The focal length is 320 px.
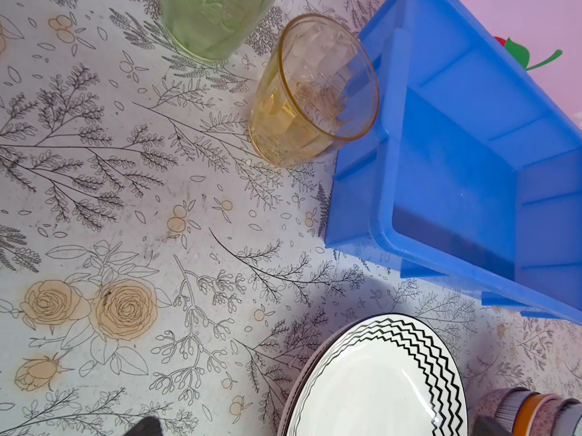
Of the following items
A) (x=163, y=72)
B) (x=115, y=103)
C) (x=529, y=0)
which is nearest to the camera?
(x=115, y=103)

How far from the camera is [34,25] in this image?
0.24 meters

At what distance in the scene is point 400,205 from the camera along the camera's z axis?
0.36 m

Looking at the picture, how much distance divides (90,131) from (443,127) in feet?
1.28

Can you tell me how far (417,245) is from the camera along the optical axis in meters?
0.23

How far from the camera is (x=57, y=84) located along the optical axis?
239mm

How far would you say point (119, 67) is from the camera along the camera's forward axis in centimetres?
26.0

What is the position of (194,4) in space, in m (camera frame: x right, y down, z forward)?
(-0.061, -0.129, 0.229)

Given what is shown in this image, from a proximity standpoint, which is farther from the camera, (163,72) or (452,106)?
(452,106)

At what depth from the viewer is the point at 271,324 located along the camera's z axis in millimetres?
271

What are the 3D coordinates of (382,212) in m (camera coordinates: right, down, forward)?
(0.065, -0.003, 0.223)

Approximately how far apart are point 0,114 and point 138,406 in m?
0.20

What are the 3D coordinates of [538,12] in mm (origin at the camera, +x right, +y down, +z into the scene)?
(369, -284, 472)

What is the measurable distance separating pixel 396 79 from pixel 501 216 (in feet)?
1.05

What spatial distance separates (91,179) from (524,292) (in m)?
0.38

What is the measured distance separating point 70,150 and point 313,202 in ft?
0.62

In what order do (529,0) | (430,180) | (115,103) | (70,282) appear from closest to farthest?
(70,282), (115,103), (430,180), (529,0)

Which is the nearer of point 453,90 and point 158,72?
point 158,72

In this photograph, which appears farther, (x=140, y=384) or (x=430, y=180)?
(x=430, y=180)

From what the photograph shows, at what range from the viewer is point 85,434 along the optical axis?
203 millimetres

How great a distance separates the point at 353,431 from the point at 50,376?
231 mm

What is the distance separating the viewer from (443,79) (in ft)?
1.25

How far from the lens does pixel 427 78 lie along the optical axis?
38.4cm
